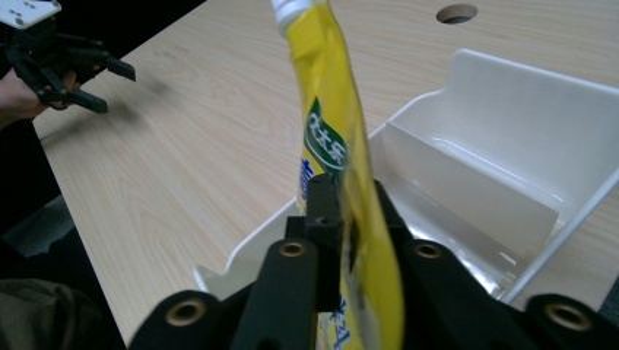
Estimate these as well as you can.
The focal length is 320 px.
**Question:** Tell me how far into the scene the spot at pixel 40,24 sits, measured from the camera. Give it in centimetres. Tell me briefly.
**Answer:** The spot at pixel 40,24 lies at roughly 39.6 cm from the camera.

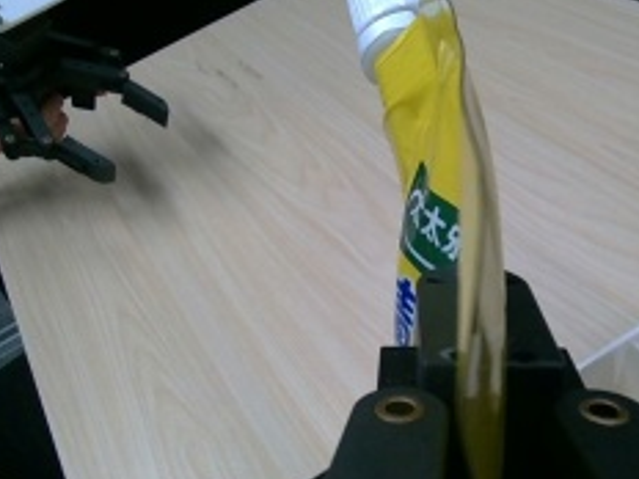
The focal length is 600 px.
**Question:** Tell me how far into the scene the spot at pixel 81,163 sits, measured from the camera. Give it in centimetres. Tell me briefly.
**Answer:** The spot at pixel 81,163 lies at roughly 47.3 cm from the camera.

